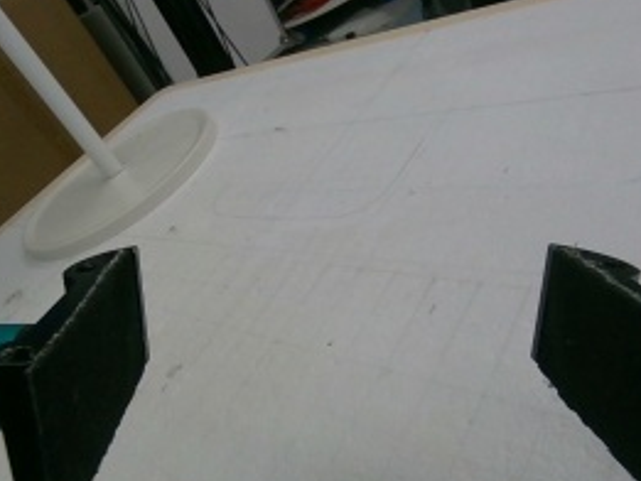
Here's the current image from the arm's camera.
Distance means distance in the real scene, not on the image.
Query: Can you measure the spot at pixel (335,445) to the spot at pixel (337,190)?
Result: approximately 16.5 centimeters
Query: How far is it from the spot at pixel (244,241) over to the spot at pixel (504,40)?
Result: approximately 21.9 centimeters
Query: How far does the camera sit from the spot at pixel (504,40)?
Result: approximately 36.5 centimeters
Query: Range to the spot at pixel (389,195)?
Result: approximately 28.8 centimeters
